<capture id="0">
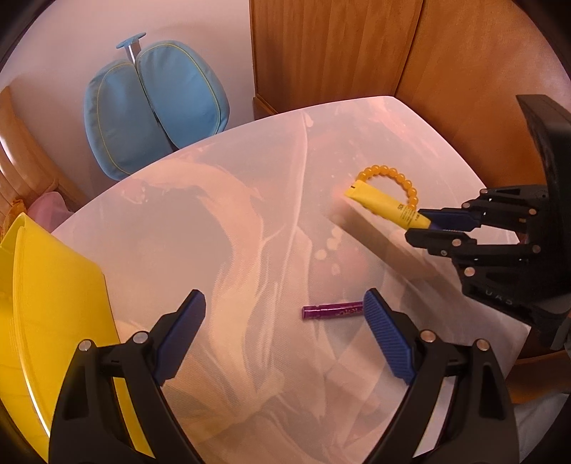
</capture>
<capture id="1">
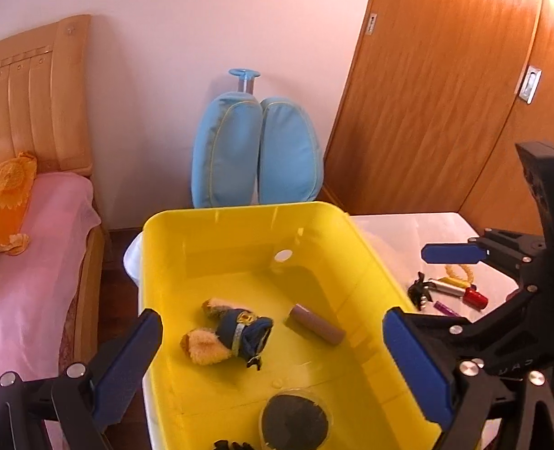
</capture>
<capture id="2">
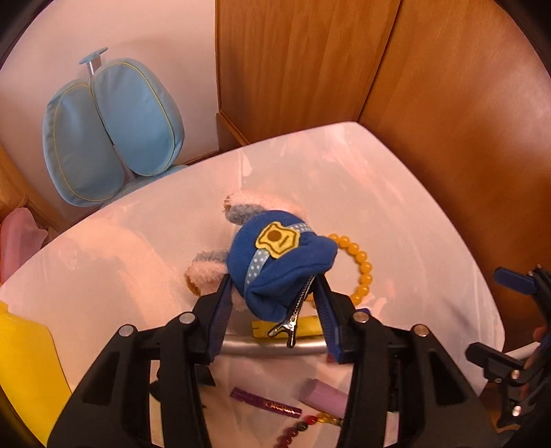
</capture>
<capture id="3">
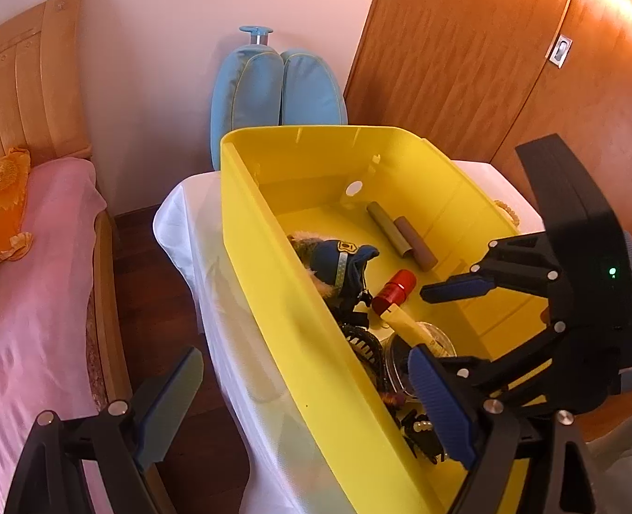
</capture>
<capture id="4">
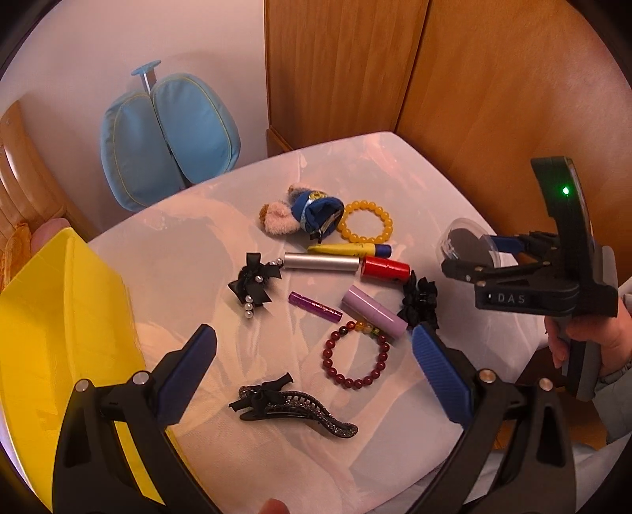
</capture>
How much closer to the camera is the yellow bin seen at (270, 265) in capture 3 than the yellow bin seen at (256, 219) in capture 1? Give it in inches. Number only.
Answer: 6.5
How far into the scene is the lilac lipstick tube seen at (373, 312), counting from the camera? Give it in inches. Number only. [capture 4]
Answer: 9.4
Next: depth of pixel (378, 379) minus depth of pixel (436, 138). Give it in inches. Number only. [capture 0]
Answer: -5.5
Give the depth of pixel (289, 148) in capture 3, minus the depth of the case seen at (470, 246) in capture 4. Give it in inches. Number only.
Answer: 2.2
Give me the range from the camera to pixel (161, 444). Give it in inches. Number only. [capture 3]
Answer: 2.5
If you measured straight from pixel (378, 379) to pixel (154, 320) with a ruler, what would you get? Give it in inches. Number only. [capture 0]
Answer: 8.1
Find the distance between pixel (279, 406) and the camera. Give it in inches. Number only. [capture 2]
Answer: 4.8
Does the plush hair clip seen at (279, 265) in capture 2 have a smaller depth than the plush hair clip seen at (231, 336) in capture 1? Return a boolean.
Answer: True
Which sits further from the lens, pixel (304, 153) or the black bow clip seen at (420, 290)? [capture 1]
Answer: pixel (304, 153)
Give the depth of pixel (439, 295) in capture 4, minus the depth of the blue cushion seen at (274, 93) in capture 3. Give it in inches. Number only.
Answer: -16.4
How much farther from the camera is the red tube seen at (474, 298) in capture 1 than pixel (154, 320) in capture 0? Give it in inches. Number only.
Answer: 9.7
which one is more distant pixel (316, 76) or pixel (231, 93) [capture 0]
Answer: pixel (231, 93)
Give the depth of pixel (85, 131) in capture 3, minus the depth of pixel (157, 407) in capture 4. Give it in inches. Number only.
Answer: 22.9
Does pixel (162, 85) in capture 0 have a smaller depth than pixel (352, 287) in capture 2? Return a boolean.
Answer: False
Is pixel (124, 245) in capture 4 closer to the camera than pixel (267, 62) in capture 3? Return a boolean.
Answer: True
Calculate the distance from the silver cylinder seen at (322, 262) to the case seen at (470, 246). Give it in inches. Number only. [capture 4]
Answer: 6.3
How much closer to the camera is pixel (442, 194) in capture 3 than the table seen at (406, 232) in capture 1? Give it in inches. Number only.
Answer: 9.9
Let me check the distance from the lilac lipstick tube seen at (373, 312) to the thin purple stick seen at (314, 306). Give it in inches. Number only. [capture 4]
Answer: 2.4
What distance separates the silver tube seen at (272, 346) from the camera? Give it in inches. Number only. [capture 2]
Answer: 5.6
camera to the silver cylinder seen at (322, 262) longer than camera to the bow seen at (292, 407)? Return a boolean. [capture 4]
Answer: True
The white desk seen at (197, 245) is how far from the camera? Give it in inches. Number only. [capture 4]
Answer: 11.4
